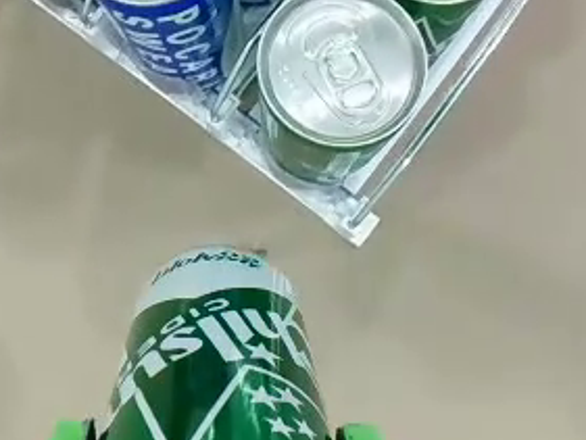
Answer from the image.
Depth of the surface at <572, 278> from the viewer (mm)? 367 millimeters.
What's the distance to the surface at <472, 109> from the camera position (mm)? 370 millimeters.
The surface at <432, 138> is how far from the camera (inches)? 14.5 inches.
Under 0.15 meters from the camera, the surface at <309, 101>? No.
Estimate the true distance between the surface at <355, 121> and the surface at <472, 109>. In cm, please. 16.2 centimeters.
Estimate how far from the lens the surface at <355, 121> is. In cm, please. 22.7 centimeters.
